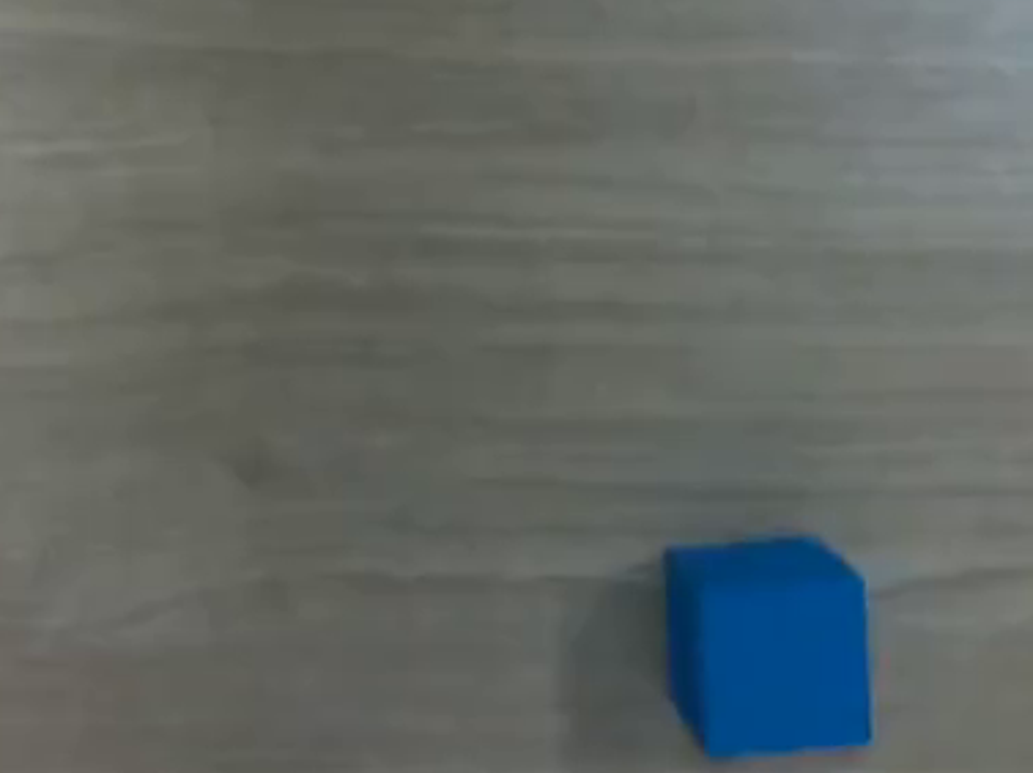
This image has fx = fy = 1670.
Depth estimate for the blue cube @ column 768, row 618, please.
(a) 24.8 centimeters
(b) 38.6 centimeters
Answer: (a) 24.8 centimeters
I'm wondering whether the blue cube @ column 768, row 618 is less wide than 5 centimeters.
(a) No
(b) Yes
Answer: (b) Yes
